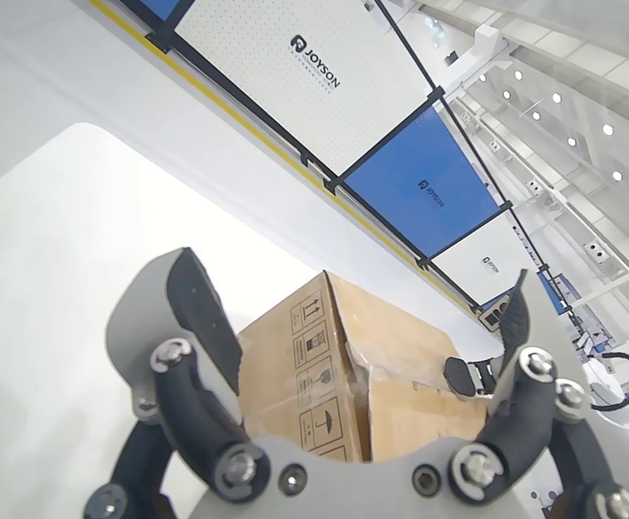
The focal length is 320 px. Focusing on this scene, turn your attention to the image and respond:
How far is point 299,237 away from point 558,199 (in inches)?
229.94

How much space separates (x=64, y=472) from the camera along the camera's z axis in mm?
248

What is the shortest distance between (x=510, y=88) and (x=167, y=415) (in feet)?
25.43

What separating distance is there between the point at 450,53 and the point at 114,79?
17.698ft

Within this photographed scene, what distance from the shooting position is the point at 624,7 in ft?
11.01

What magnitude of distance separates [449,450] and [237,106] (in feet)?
8.34

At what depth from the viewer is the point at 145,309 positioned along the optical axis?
3.29 inches

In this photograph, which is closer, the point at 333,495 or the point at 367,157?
the point at 333,495

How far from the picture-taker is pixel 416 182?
8.702ft

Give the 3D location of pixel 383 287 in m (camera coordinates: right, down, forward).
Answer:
(0.529, 0.213, 2.402)

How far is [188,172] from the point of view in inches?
61.27

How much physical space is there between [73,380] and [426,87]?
2.49m

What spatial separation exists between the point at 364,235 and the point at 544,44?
17.385 feet

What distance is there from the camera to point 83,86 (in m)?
1.36

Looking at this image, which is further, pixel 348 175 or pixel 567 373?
pixel 348 175

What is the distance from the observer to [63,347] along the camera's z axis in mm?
294

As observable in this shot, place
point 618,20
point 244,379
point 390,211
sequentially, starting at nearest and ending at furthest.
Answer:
point 244,379 < point 390,211 < point 618,20

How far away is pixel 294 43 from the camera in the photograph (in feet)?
6.45

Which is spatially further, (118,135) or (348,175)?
(348,175)

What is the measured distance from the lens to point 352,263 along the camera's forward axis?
88.81 inches

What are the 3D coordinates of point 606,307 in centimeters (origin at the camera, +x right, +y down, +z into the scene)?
(514.6, 87.2, 485.5)

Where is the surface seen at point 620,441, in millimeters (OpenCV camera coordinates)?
(396, 242, 345)

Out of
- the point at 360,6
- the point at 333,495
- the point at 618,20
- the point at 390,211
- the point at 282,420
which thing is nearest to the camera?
the point at 333,495
